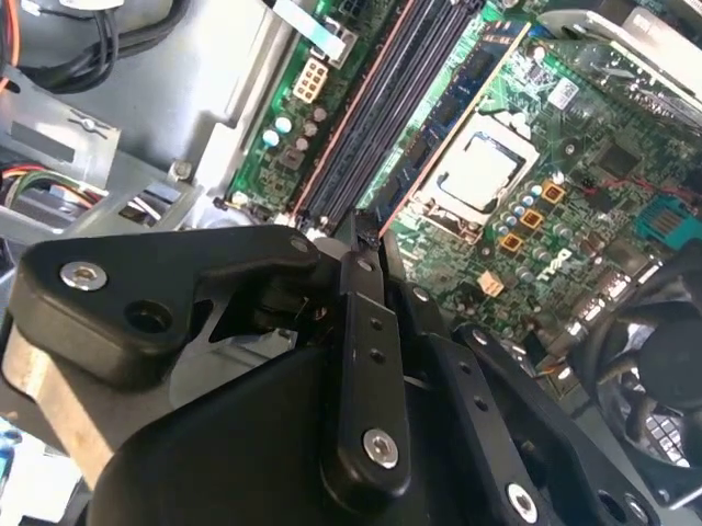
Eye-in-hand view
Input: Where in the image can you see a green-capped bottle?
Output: I can't tell, because I don't see any green-capped bottle.
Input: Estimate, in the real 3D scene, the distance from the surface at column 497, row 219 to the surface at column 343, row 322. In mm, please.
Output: 200 millimeters
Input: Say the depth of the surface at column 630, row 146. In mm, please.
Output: 245 millimeters
